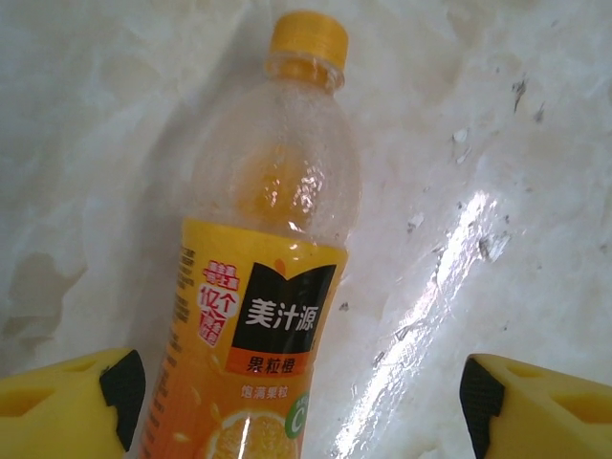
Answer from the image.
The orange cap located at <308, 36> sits 13 cm from the camera.
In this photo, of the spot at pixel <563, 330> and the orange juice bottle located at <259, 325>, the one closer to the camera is the orange juice bottle located at <259, 325>.
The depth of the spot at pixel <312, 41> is 13 cm.
